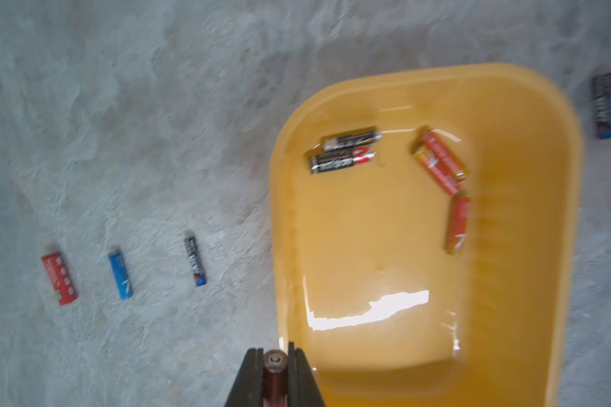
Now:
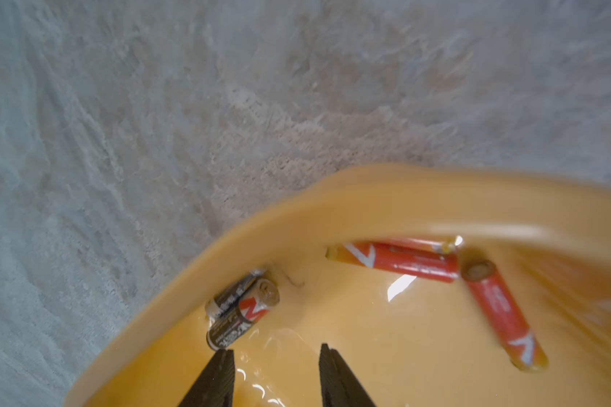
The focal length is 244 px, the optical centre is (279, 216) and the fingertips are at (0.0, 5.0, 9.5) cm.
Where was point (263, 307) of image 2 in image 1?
[369, 156]
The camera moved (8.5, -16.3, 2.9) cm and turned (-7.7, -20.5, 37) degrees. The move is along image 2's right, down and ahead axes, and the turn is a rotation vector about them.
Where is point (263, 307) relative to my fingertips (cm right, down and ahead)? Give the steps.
Match in image 1: (369, 156)
Lens distortion: small
Corrected for the turn = (369, 156) rotated by (7.7, 20.5, -37) degrees = (404, 20)
Shift in y = 20 - 307 = -287 px
Pixels from centre = 20 - 216 = -196 px
Depth = (focal length * move down - pixels from centre * move ahead) / shift = (244 * (-16.3) - (-196) * 2.9) / (-287) = (-3977.2 - (-568.4)) / (-287) = -3408.8 / (-287) = 11.9 cm
Right of the camera ≈ -0.8 cm
Down from the camera ≈ 4.1 cm
From the fingertips = (right, down, depth) - fingertips = (-0.8, 4.1, 11.9) - (0.0, 5.0, 9.5) = (-0.8, -0.9, 2.4) cm
Between the fingers? no
